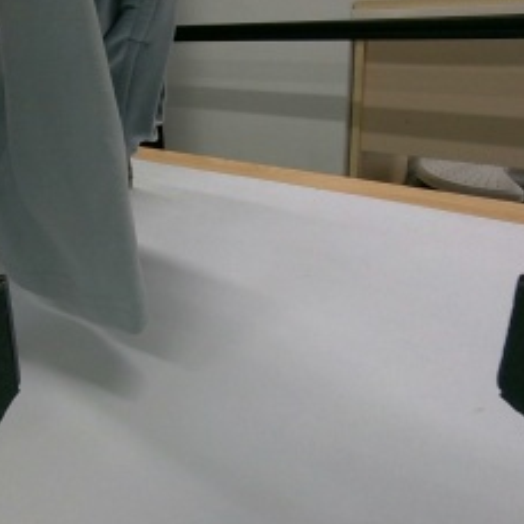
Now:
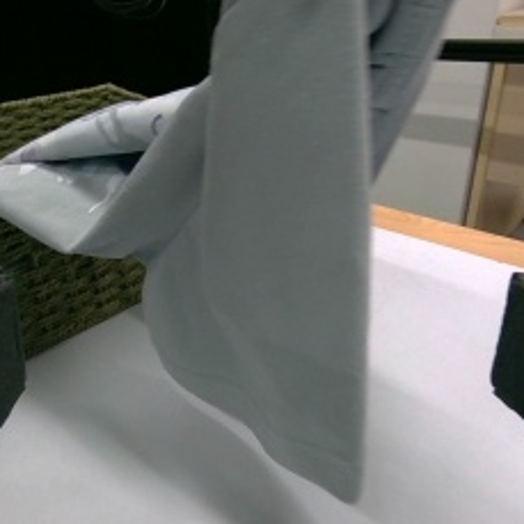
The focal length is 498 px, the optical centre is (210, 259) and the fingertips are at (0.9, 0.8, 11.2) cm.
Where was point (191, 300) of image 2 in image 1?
[18, 207]
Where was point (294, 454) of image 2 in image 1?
[95, 308]
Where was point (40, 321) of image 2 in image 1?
out of view
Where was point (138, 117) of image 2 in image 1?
out of view
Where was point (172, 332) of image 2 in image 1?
[10, 241]
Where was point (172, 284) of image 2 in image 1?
[2, 199]
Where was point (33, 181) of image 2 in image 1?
out of view
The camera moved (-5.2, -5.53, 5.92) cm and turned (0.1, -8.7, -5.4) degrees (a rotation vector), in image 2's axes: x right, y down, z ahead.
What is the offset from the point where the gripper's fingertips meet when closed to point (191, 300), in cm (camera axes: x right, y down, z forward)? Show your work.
Match in image 1: (18, 207)
Lens distortion: small
With the camera's turn undone = (18, 207) rotated by (-0.1, 8.7, 5.4) degrees = (106, 197)
Disparity in y = 197 − 300 = -103 px
Pixels from centre = 197 − 259 = -62 px
Depth = (focal length × move down − pixels from centre × move ahead) ÷ disparity = (498 × (-5.53) − (-62) × 5.92) ÷ (-103) = (-2753.94 − (-367.04)) ÷ (-103) = -2386.9 ÷ (-103) = 23.2 cm
Right of the camera = (x − centre x) × depth ÷ focal length = (191 − 210) × 23.2 ÷ 498 = -0.9 cm
Down from the camera = (y − centre y) × depth ÷ focal length = (300 − 259) × 23.2 ÷ 498 = 1.9 cm
Offset = (right, down, depth) − fingertips = (-0.9, 1.9, 23.2) − (0.9, 0.8, 11.2) = (-1.8, 1.1, 12.0) cm
Is that point where the fingertips would close? no
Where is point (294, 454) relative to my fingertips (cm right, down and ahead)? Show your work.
Match in image 1: (95, 308)
Lens distortion: small
With the camera's turn undone = (95, 308) rotated by (-0.1, 8.7, 5.4) degrees = (168, 300)
Disparity in y = 300 − 454 = -154 px
Pixels from centre = 300 − 259 = 41 px
Depth = (focal length × move down − pixels from centre × move ahead) ÷ disparity = (498 × (-5.53) − 41 × 5.92) ÷ (-154) = (-2753.94 − 242.72) ÷ (-154) = -2996.66 ÷ (-154) = 19.5 cm
Right of the camera = (x − centre x) × depth ÷ focal length = (294 − 210) × 19.5 ÷ 498 = 3.3 cm
Down from the camera = (y − centre y) × depth ÷ focal length = (454 − 259) × 19.5 ÷ 498 = 7.6 cm
Offset = (right, down, depth) − fingertips = (3.3, 7.6, 19.5) − (0.9, 0.8, 11.2) = (2.4, 6.8, 8.3) cm
Is that point where the fingertips would close? no
